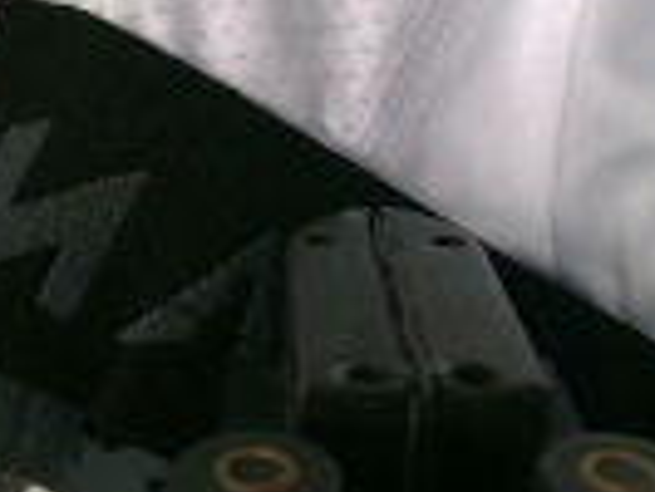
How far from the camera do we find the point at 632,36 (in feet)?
0.360

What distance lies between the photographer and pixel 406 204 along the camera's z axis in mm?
110

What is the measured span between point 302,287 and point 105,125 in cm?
4.7

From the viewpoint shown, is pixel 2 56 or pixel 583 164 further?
pixel 2 56

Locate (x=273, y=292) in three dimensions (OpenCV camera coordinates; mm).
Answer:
(-6, 5, 110)

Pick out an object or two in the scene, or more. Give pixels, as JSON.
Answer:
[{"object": "black lettered elastic band", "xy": [61, 218]}]

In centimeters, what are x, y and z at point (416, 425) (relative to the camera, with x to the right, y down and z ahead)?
(0.6, 1.3, 7.6)

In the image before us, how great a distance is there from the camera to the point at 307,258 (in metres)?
0.095

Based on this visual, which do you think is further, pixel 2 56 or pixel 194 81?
pixel 2 56

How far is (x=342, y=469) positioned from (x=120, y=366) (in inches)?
1.83

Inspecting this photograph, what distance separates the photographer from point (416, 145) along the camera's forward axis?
0.351 feet

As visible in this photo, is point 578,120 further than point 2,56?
No

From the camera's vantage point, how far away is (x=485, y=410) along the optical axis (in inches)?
2.97

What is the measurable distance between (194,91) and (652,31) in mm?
50

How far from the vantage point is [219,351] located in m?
0.114

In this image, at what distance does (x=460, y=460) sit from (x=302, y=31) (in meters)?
0.058

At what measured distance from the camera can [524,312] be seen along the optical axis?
96 mm

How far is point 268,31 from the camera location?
0.120 m
